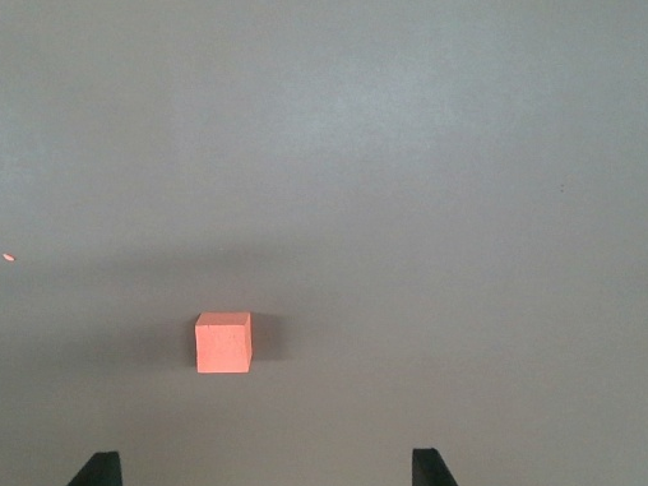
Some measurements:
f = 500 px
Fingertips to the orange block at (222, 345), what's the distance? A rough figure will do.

Around 17 in to the orange block at (222, 345).

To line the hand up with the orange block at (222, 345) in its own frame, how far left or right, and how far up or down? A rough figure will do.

Shift 3 in to the left and 3 in down.

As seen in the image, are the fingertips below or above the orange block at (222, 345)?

The fingertips appear below the orange block at (222, 345) in the image.

